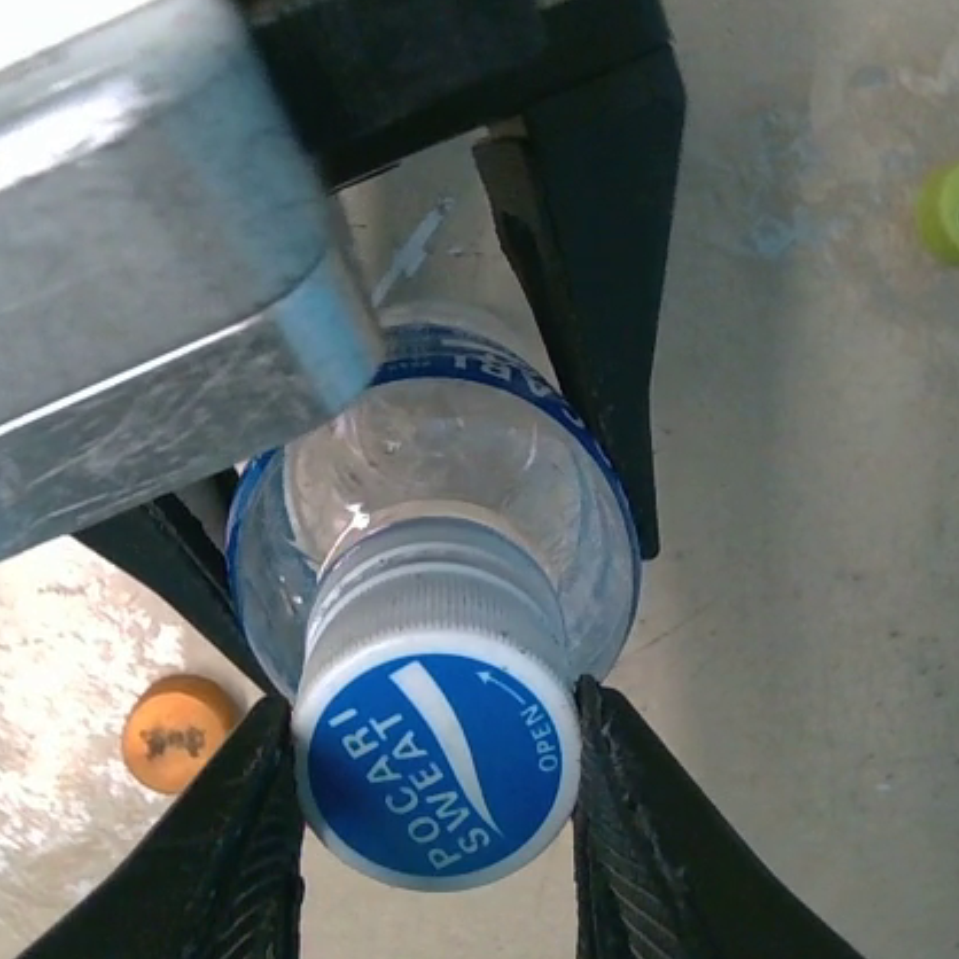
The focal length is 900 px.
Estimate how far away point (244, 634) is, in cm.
13.5
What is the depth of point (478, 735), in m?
0.086
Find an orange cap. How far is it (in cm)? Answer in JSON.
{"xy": [184, 716], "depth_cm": 24.0}
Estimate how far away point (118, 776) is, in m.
0.250
